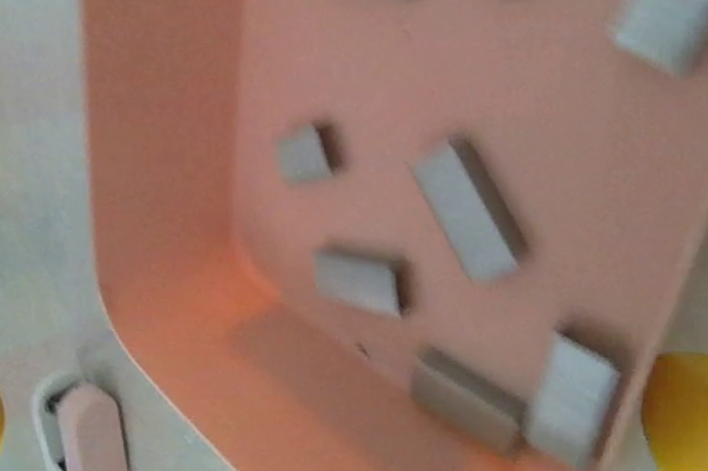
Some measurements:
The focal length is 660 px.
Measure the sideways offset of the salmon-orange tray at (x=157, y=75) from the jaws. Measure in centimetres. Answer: left: 4.0 cm
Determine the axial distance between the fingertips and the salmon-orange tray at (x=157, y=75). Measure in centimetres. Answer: ~8.8 cm
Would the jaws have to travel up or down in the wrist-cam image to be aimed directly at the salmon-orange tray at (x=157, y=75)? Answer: up
